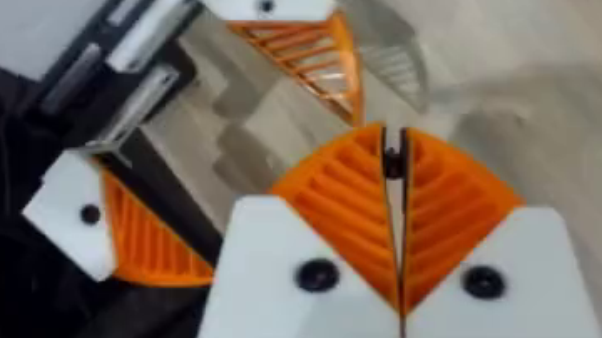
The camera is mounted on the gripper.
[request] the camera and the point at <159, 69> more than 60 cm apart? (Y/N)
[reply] N
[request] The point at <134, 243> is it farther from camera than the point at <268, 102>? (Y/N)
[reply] N
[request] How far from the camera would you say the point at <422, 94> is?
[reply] 43.0 cm
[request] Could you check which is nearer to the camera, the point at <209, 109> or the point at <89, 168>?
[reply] The point at <89, 168>
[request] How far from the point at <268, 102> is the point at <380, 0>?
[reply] 11.5 cm
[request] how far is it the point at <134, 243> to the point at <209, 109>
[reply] 19.7 cm
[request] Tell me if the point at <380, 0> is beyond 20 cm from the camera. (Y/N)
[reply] Y
